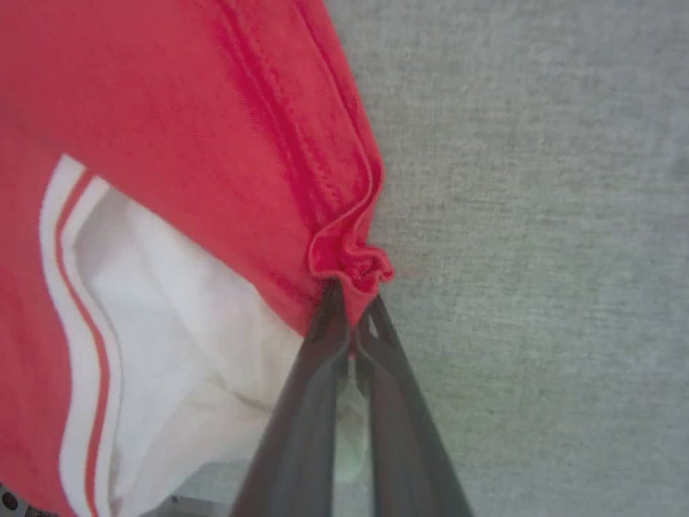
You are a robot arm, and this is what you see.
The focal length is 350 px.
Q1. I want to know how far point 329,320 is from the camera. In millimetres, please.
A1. 86 millimetres

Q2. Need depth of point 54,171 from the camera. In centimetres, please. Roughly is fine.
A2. 10 centimetres

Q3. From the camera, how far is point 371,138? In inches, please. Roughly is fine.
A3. 3 inches

